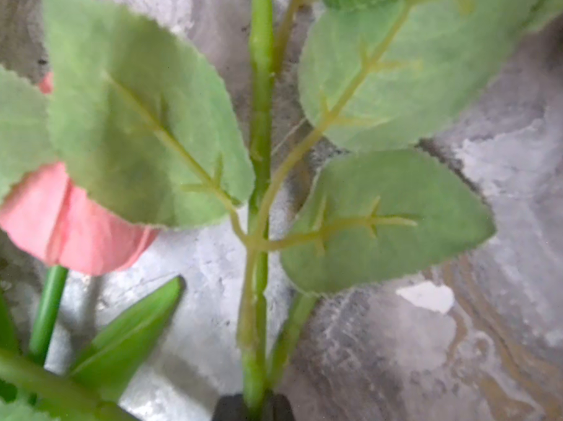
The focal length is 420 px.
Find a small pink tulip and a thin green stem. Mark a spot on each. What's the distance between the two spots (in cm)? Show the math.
Small pink tulip: pixel (50, 217), depth ≈ 8.0 cm
Thin green stem: pixel (277, 351), depth ≈ 9.9 cm
Gap across the image ≈ 5.4 cm
Depth gap = 9.9 − 8.0 = 1.9 cm
Distance = √(gap across the image² + depth gap²) = √(5.4² + 1.9²) = 5.7 cm
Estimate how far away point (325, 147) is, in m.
0.10
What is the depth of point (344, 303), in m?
0.10
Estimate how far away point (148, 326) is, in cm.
10.3
